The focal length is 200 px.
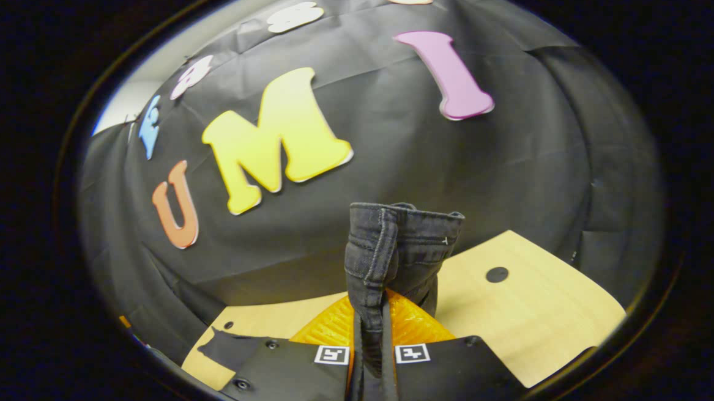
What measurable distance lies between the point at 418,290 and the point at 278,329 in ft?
1.65

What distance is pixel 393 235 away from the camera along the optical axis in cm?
9.8

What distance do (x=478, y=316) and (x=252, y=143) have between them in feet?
2.23

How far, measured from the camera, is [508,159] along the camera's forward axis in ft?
1.43

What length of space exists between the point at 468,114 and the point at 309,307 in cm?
74.7

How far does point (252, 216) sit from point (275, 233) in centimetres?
8.1

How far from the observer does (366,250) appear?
0.10 metres

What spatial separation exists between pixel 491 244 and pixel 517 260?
0.12 meters

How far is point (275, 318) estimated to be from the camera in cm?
46.3

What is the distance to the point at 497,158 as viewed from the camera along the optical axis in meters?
0.44

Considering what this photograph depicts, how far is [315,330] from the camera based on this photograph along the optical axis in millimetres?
79

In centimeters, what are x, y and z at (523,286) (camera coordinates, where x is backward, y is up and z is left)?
(-25.3, -19.4, -33.5)

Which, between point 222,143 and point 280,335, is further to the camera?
point 222,143

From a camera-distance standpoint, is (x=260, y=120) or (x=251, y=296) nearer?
(x=260, y=120)

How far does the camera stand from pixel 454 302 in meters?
0.32

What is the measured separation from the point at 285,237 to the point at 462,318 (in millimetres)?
458

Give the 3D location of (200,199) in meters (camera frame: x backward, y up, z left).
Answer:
(-0.471, 0.013, 0.487)

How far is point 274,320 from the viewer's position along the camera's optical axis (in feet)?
1.49

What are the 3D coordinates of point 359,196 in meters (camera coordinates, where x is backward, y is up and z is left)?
(-0.465, 0.011, -0.006)

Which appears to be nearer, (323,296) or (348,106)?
(348,106)

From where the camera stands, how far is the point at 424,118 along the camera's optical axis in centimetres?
42.2
